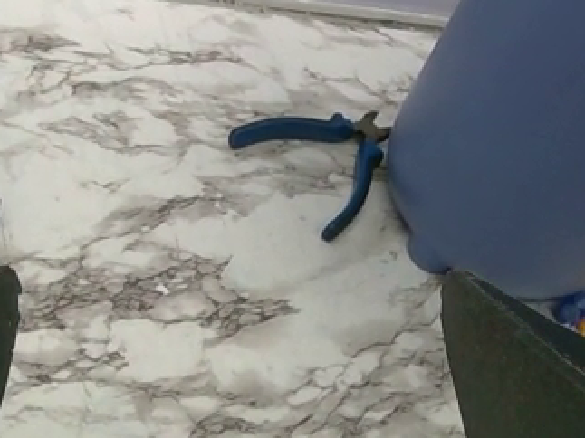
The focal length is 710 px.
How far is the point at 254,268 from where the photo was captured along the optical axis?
483mm

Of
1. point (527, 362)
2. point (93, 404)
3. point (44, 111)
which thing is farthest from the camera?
point (44, 111)

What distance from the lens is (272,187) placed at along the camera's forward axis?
21.18 inches

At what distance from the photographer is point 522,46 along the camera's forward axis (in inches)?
16.20

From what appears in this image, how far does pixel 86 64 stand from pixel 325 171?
20.7cm

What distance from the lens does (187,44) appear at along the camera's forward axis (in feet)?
2.00

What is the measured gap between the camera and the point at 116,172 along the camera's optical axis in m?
0.49

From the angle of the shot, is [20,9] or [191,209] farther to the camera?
[20,9]

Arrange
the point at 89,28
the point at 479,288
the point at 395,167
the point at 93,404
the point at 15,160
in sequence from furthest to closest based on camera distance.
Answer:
the point at 89,28
the point at 395,167
the point at 15,160
the point at 93,404
the point at 479,288

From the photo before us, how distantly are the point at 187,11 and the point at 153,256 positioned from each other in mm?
279

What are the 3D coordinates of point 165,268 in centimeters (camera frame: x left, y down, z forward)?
(8.2, 3.2, 45.6)

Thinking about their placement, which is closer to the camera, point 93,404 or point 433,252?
point 93,404

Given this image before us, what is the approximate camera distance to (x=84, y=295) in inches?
16.61

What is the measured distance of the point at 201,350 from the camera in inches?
16.89

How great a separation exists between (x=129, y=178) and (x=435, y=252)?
0.23m

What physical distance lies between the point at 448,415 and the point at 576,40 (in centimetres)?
24.4

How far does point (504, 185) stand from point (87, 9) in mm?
369

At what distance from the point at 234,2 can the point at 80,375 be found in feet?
1.40

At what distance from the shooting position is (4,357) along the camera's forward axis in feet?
0.46

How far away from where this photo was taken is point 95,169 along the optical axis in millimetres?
485

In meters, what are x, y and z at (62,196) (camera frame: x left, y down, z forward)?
(0.151, -0.015, 0.460)

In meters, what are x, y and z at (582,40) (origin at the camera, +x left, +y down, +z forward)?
(-0.154, -0.095, 0.380)
